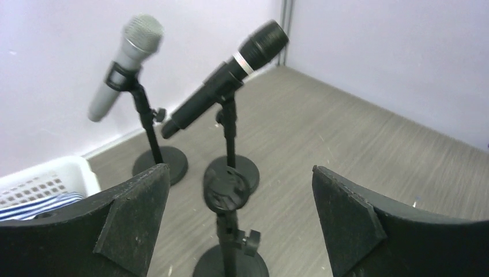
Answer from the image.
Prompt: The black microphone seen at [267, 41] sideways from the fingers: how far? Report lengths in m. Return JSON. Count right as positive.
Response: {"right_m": 0.031}

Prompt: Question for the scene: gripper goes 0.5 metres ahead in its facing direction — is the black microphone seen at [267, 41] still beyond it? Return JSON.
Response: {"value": false}

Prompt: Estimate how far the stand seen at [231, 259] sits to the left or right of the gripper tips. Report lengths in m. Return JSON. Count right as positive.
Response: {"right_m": -0.013}

